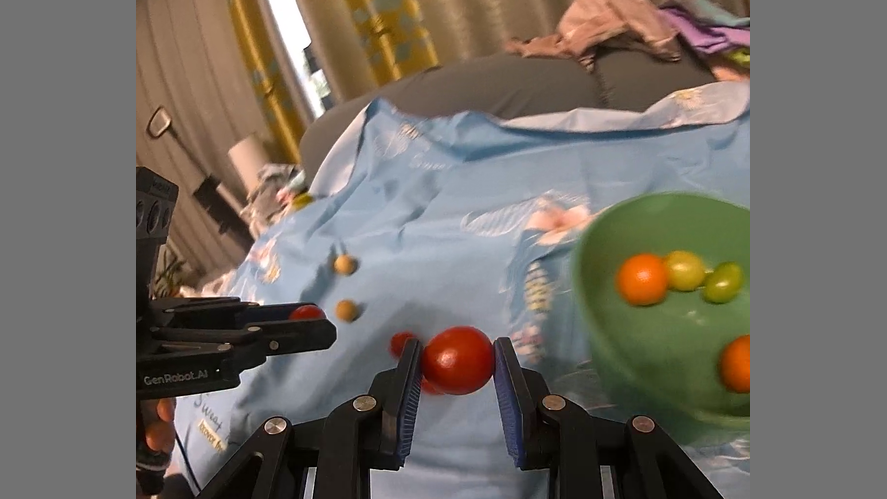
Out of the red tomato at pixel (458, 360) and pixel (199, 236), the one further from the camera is pixel (199, 236).
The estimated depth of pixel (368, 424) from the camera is 7.0 centimeters.
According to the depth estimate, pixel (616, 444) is 5.7 centimeters from the camera.
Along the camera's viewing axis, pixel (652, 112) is 39.7 centimeters out.
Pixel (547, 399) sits 7.5 centimeters from the camera.
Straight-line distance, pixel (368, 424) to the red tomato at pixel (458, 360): 4.4 centimeters.
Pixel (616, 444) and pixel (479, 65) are 69.6 centimeters apart.
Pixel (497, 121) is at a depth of 54.1 centimeters.
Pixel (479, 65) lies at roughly 57.8 centimeters from the camera.
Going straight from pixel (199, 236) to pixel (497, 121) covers 214.8 centimeters.
